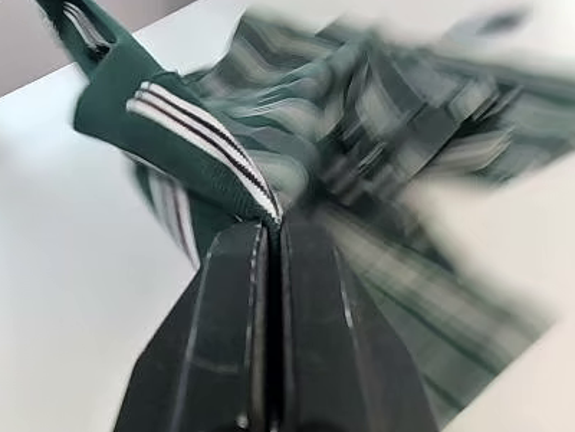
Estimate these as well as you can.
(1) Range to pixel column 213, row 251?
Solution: 7.5 cm
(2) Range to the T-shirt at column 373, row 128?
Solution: 25.3 cm
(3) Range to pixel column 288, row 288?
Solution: 6.8 cm
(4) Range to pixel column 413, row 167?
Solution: 22.8 cm
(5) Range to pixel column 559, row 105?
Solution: 23.1 cm
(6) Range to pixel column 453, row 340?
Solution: 15.2 cm
